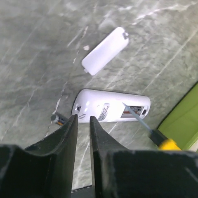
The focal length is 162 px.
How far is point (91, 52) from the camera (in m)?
0.178
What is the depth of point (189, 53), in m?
0.291
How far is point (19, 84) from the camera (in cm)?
15.7
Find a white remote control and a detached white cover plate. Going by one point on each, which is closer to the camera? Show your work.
White remote control: at (103, 108), depth ≈ 20.8 cm
Detached white cover plate: at (105, 51), depth ≈ 18.5 cm
Compare the depths: 18.5 < 20.8
Closer to the camera: detached white cover plate
